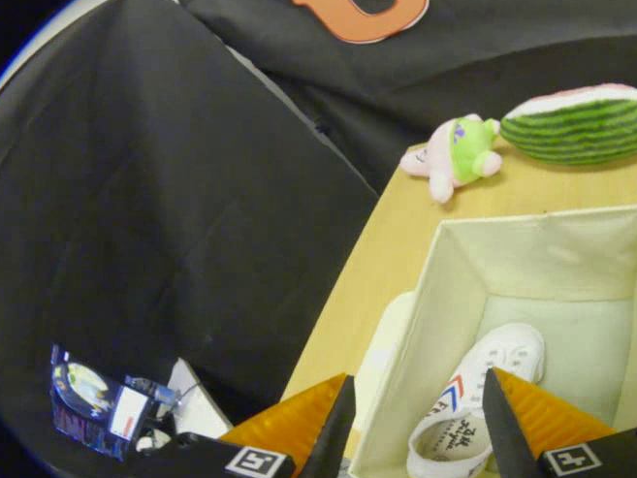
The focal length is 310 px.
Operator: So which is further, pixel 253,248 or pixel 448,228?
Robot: pixel 253,248
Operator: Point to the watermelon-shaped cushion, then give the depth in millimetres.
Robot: 584,125, 299 mm
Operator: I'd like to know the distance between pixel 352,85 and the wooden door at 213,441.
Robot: There isn't a wooden door in this view.
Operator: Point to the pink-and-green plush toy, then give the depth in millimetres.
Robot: 458,154, 481 mm
